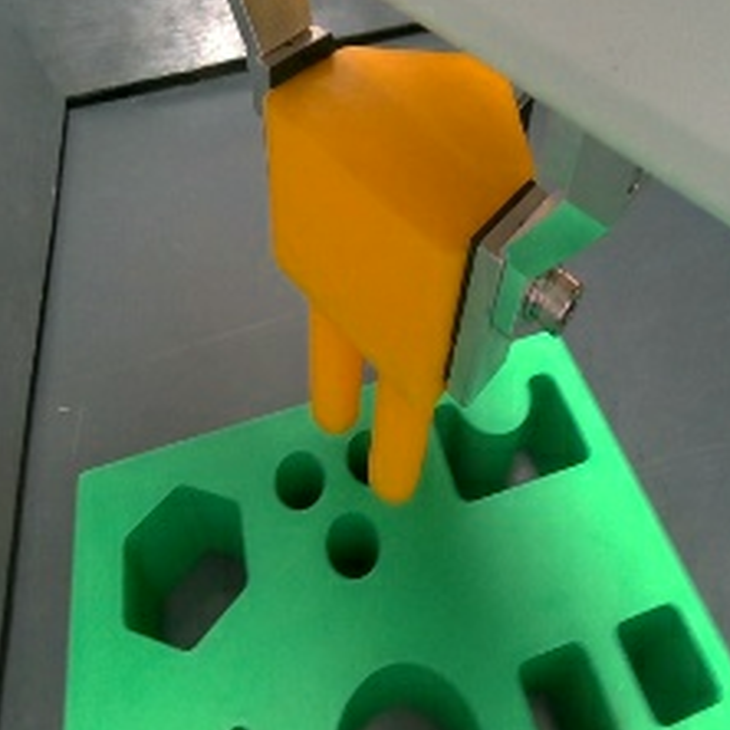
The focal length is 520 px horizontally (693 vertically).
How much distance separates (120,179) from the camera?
406 millimetres

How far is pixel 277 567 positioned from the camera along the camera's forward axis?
199 mm

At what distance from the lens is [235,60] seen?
0.478m

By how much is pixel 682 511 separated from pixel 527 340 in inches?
4.15

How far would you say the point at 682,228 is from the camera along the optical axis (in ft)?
1.226

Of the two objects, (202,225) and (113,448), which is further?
(202,225)

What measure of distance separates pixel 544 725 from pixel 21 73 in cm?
50.4

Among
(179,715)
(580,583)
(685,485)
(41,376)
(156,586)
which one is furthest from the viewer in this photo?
(41,376)

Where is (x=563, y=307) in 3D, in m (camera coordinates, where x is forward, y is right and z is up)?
(0.106, 0.040, 0.009)

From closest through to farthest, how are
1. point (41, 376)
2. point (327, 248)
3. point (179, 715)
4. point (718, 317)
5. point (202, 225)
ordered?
point (327, 248), point (179, 715), point (41, 376), point (718, 317), point (202, 225)

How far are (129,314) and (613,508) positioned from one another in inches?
11.49

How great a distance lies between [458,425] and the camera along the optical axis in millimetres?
239

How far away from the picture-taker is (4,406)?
277mm

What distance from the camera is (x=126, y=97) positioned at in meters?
0.465

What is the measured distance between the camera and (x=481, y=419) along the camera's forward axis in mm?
233

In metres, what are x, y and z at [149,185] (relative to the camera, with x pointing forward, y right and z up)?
(0.400, -0.170, 0.106)

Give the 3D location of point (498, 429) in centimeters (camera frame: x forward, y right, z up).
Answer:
(23.0, 5.9, -2.1)

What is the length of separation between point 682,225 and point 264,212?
0.990 ft

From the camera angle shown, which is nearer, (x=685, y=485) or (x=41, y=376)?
(x=685, y=485)

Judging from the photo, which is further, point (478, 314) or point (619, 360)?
point (619, 360)

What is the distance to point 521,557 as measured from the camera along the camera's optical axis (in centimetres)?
20.1

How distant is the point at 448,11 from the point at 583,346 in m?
0.270

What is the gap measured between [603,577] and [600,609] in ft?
0.034
